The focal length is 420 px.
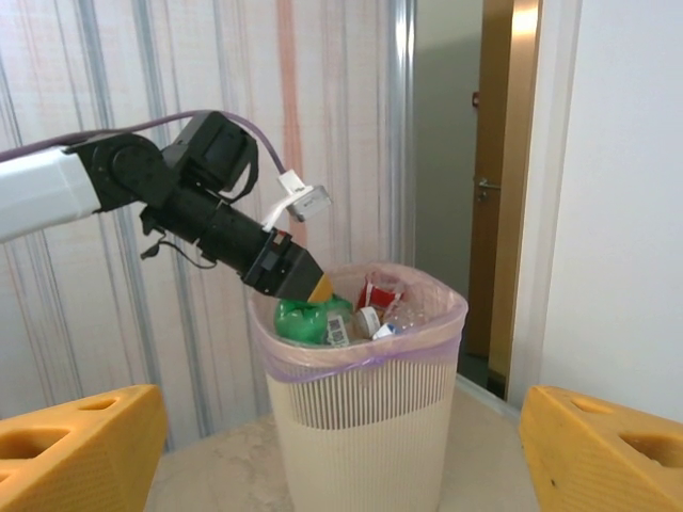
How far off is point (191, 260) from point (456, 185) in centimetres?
207.8

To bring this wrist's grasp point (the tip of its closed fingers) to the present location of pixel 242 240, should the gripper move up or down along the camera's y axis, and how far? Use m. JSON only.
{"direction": "up", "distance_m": 0.047}

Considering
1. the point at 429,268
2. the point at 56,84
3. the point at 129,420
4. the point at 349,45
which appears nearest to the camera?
the point at 129,420

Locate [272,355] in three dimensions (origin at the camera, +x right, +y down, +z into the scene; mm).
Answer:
(-71, 109, 449)

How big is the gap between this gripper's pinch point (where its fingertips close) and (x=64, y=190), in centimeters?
32.6

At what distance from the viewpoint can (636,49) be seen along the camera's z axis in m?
0.566

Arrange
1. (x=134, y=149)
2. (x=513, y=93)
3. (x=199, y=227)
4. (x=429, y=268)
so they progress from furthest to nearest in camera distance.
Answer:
(x=429, y=268) > (x=513, y=93) > (x=199, y=227) > (x=134, y=149)

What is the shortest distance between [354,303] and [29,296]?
48.1 centimetres

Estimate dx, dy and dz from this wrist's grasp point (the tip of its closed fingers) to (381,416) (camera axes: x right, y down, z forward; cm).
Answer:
(4.7, 14.9, 37.7)

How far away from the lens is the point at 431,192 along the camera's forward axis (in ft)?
8.899

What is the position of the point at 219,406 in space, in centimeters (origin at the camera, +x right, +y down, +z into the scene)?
(-23.2, 29.8, 81.1)

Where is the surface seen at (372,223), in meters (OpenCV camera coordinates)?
(0.073, -0.065, 0.907)

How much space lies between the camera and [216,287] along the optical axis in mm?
758

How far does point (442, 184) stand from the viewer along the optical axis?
8.573ft

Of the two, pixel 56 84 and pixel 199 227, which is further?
pixel 56 84

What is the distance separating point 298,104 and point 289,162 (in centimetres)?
10.6

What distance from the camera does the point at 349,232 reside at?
882 millimetres

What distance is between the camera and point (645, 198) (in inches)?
23.29

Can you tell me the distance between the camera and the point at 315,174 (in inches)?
31.96

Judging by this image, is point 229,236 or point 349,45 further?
point 349,45

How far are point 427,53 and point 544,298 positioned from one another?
7.335 ft

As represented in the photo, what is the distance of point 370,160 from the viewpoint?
0.868 m

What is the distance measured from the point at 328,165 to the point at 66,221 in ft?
1.789

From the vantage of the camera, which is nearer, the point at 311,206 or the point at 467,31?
the point at 311,206

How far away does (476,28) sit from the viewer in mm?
2221

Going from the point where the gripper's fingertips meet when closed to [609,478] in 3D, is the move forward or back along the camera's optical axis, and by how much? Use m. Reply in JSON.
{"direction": "back", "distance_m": 0.029}

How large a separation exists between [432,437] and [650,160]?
1.576 feet
